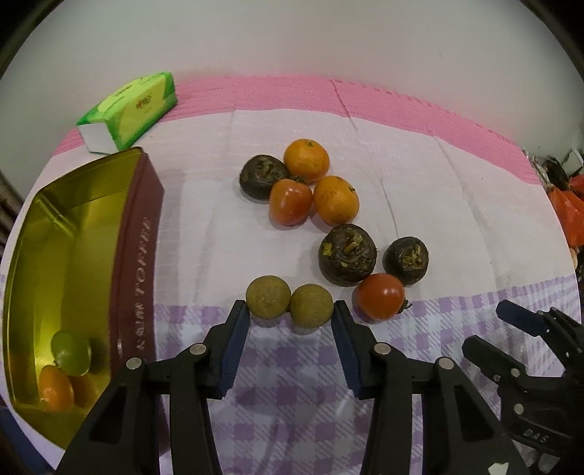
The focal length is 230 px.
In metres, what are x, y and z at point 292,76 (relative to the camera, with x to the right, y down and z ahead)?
(0.003, -0.308, 0.318)

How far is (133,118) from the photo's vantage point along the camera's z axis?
0.20 metres

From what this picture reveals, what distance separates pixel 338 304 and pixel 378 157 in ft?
0.61

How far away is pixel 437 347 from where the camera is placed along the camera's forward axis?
0.13 m

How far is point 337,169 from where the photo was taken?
207 mm

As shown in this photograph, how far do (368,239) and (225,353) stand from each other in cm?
11.5

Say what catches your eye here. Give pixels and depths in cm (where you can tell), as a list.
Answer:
- gold toffee tin [138,227]: 12.9 cm
- red tomato [380,295]: 12.7 cm
- green tissue pack [131,109]: 18.6 cm
- green fruit [70,353]

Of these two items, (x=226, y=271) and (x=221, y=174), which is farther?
(x=221, y=174)

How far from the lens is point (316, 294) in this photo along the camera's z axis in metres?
0.11

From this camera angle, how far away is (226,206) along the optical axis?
17.7 centimetres

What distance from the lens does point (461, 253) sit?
0.572ft

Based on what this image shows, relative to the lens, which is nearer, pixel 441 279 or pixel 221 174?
pixel 441 279

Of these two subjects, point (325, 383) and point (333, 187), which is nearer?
point (325, 383)

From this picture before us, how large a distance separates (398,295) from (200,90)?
400 mm

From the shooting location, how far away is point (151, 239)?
5.85 inches

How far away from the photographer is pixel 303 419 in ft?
0.36

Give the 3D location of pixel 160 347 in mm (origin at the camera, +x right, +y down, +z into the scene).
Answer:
(-88, 67, 123)
